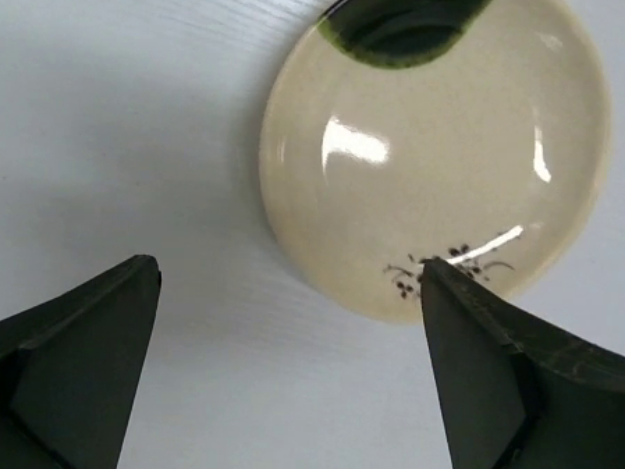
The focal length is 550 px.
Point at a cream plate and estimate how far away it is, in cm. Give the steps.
Pixel: (436, 125)
Edges: (262, 187), (606, 88)
Apparent span = √((606 - 262)² + (187 - 88)²) = 358 px
Actual span ≈ 15.3 cm
Distance from the camera = focal length · actual span / apparent span = 550 · 15.3 / 358 = 23.5 cm
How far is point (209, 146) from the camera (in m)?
0.231
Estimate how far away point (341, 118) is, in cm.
23.0
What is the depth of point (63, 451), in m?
0.095
